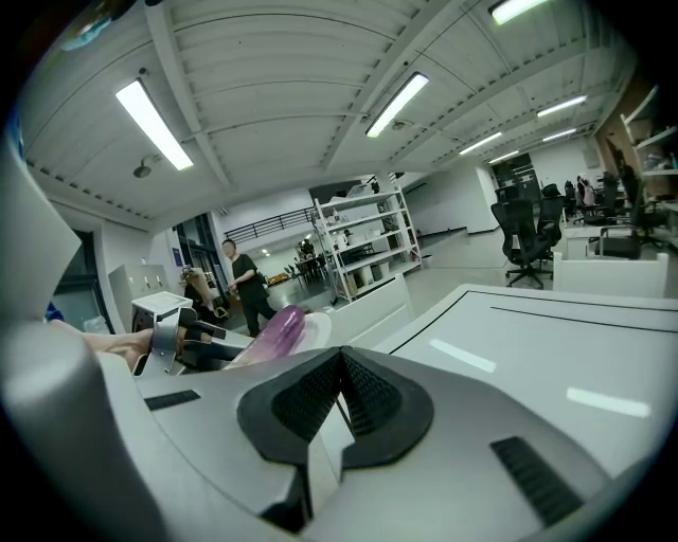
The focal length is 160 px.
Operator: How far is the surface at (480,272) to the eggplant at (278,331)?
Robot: 288.0 centimeters.
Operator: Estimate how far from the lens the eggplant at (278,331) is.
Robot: 17.5 centimeters.
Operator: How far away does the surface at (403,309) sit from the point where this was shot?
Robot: 65.5 centimeters.
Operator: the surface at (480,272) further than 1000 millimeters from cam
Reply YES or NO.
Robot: YES.
